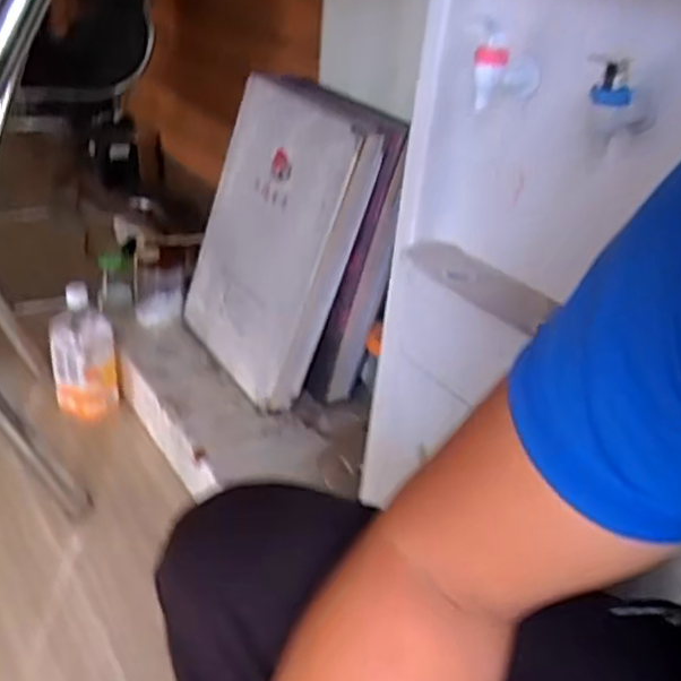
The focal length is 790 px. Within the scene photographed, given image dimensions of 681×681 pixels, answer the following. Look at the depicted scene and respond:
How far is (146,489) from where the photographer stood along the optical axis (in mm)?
1073

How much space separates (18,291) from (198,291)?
0.565 m

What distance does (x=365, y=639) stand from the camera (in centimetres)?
36.4

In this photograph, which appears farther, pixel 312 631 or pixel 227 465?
pixel 227 465

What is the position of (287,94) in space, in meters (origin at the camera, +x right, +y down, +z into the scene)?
(-0.074, -0.342, 1.096)

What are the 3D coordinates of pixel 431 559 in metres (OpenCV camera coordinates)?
(0.041, 0.100, 0.367)

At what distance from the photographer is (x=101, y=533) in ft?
3.353

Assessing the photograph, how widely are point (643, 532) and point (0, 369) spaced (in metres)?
1.162

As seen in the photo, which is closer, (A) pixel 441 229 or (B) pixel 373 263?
(A) pixel 441 229

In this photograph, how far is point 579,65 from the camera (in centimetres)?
60.6

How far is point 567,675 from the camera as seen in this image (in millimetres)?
448

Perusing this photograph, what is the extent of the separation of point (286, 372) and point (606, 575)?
820mm

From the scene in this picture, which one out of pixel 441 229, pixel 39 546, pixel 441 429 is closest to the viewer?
pixel 441 229

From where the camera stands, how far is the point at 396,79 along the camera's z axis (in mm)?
1235

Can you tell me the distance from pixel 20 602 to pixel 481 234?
723mm

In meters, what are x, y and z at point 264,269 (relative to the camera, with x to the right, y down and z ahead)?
(-0.110, -0.101, 1.124)

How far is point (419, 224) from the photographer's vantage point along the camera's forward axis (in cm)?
72.8

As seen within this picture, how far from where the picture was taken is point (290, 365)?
3.756 feet

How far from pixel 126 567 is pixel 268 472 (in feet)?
0.728

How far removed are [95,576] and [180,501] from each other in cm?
15.7

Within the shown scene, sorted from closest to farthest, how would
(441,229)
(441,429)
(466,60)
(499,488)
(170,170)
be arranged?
(499,488) → (466,60) → (441,229) → (441,429) → (170,170)

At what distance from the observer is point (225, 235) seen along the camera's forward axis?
124.1 cm

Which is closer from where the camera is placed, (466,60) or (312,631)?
(312,631)
